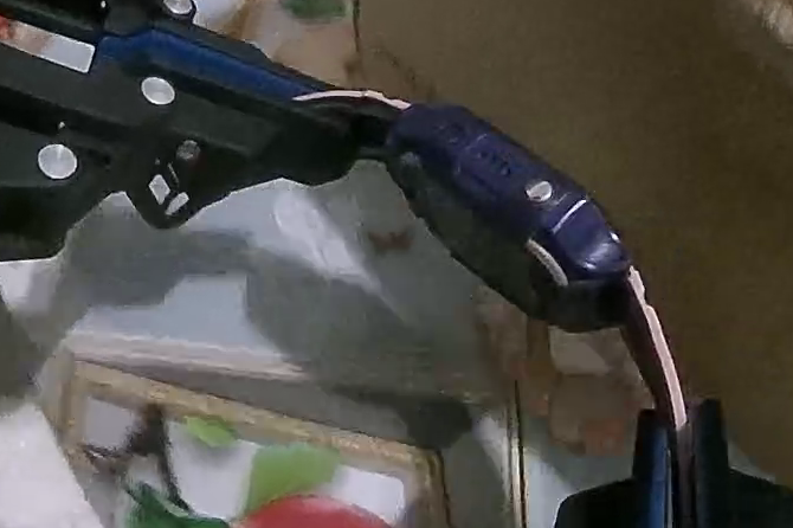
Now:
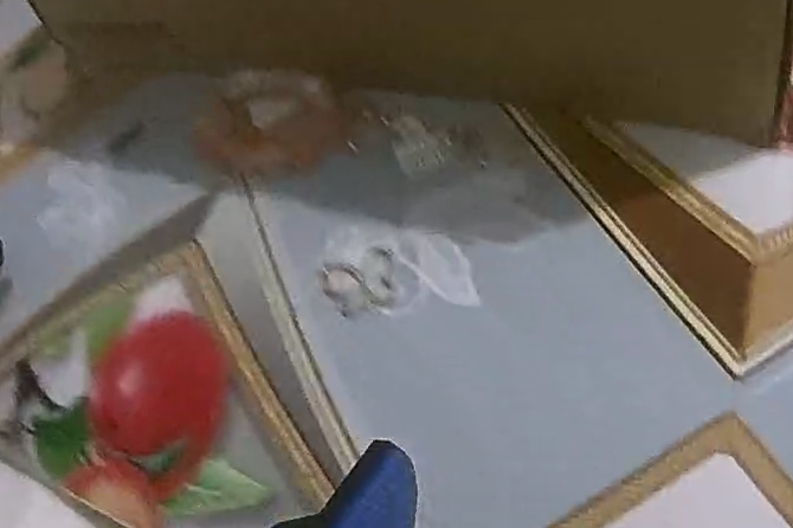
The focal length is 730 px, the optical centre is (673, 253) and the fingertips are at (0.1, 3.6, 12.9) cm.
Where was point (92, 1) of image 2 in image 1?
[433, 61]
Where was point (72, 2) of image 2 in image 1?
[406, 37]
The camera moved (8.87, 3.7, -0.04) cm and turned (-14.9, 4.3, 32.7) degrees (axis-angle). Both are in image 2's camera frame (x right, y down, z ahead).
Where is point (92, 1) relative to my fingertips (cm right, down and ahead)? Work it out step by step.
Same point in image 1: (433, 61)
Lens distortion: too large to triangulate
Depth ≈ 18.7 cm
Right of the camera ≈ -20.7 cm
Down from the camera ≈ -9.0 cm
From the fingertips = (right, down, depth) - fingertips = (-20.7, -9.0, 18.7) - (0.1, 3.6, 12.9) = (-20.8, -12.6, 5.8) cm
If I closed now, would that point be between the fingertips? no
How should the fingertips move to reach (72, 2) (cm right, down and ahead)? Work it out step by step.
Same point in image 1: (406, 37)
Lens distortion: too large to triangulate
Depth ≈ 19.1 cm
Right of the camera ≈ -22.5 cm
Down from the camera ≈ -9.4 cm
From the fingertips = (right, down, depth) - fingertips = (-22.5, -9.4, 19.1) - (0.1, 3.6, 12.9) = (-22.6, -13.0, 6.2) cm
If I closed now, would that point be between the fingertips? no
